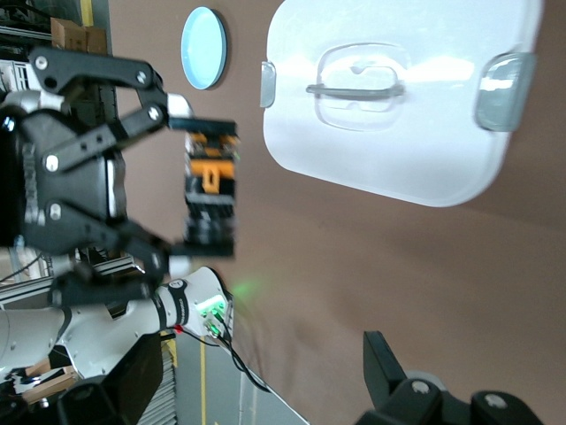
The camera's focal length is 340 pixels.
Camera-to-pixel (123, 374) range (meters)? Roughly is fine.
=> It's about 0.12 m away.
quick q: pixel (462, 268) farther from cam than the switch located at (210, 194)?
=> Yes
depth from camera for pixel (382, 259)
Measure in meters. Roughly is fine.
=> Somewhere near 0.60 m.
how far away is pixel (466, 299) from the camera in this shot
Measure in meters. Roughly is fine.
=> 0.51 m from the camera.
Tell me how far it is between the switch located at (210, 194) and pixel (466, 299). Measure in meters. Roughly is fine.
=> 0.46 m
